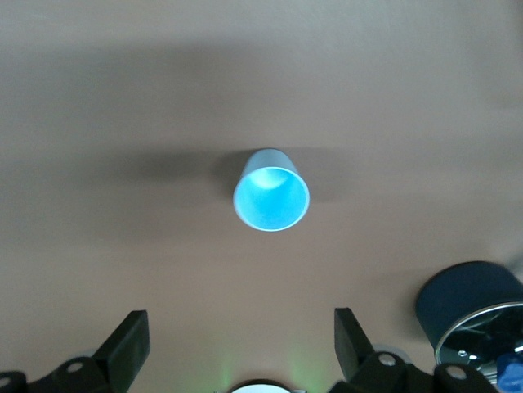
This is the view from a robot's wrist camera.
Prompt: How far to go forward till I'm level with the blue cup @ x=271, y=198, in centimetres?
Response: About 23.8 cm.

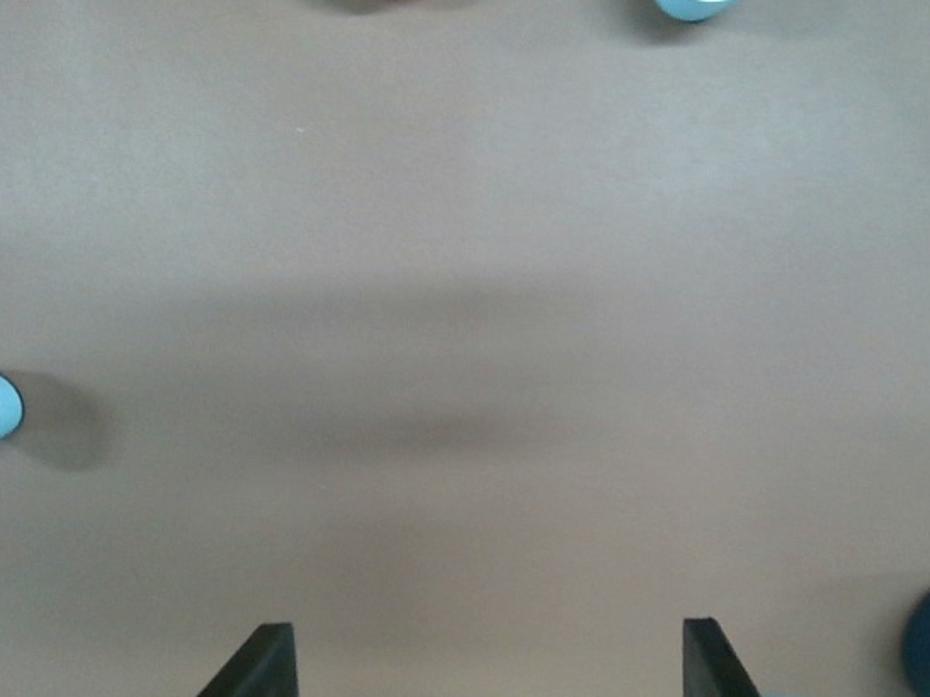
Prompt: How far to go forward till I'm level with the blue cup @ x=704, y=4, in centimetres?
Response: About 25.9 cm.

